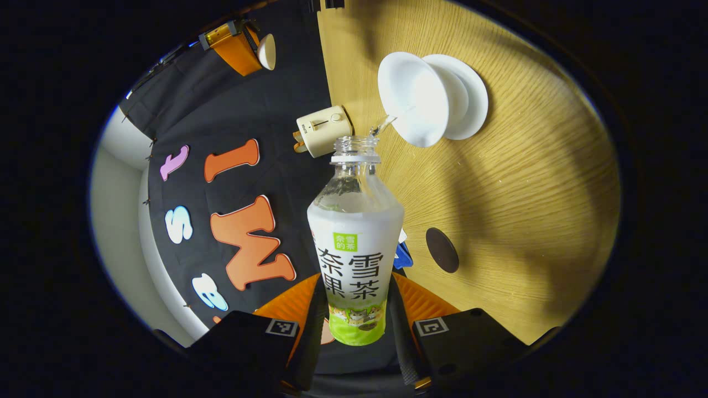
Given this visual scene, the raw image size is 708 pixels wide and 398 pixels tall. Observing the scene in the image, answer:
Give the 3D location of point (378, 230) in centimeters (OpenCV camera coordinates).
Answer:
(1.2, 1.6, 8.5)

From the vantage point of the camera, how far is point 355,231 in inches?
3.24

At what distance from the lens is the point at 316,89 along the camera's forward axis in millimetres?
567

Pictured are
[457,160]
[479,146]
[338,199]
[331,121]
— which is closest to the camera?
[338,199]

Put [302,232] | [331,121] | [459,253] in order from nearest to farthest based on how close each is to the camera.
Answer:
[459,253] → [331,121] → [302,232]

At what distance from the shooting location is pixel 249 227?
59.1 cm

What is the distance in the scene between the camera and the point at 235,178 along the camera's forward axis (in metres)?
0.61

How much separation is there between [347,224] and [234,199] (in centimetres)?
71.9

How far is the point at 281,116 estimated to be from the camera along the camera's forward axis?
58.4 cm

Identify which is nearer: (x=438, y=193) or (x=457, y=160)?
(x=457, y=160)

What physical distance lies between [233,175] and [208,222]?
27.3cm

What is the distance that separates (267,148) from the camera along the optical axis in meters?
0.61

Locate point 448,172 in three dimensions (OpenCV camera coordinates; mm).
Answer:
(107, -38, 175)

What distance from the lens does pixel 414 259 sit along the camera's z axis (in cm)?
45.7

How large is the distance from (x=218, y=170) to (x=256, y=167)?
0.21 meters

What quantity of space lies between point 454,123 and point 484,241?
142 mm

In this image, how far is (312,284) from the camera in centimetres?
11.5

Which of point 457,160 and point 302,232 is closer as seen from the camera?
point 457,160

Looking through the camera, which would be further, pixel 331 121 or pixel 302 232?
pixel 302 232

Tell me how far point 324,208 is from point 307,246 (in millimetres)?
561

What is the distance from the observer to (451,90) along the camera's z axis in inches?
2.80

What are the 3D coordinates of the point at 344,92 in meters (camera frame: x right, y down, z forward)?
(-0.026, -0.360, 0.417)

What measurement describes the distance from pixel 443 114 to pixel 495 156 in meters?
0.07
